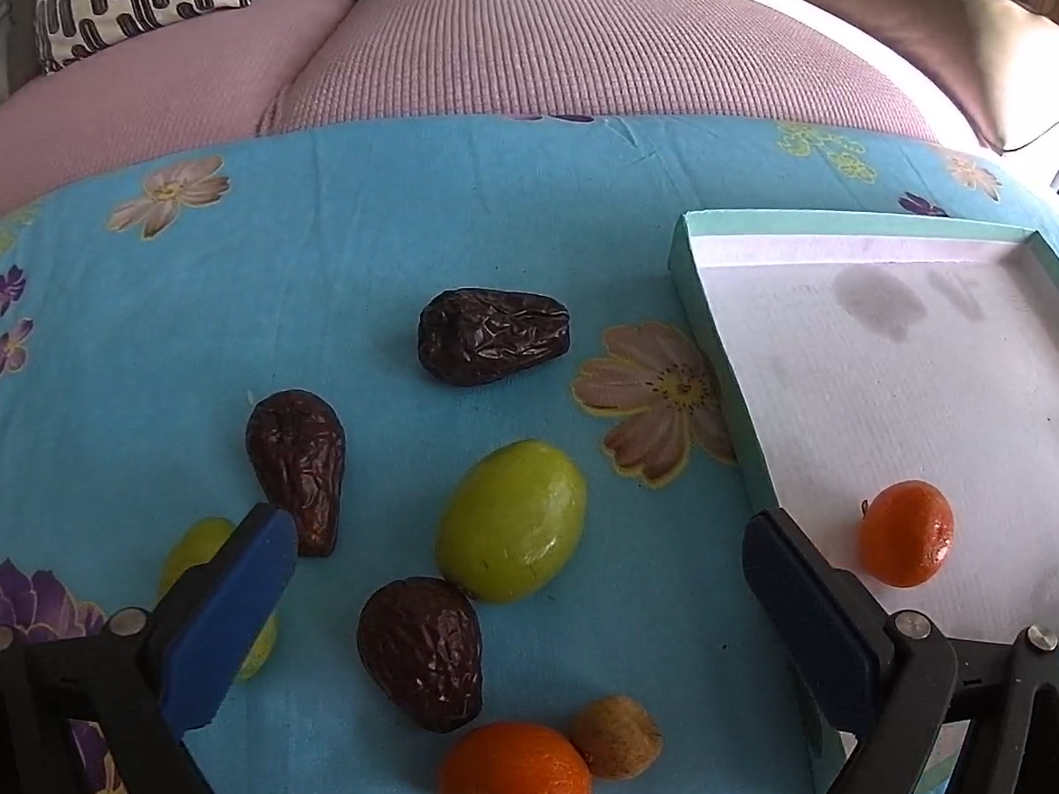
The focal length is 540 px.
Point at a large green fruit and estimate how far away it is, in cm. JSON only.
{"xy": [513, 521], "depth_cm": 13.8}
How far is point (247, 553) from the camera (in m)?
0.083
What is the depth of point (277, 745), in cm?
11.6
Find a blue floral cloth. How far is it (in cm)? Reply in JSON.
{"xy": [80, 362], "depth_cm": 20.0}
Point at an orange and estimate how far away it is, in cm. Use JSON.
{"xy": [513, 785], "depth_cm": 9.5}
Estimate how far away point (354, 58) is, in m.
0.405
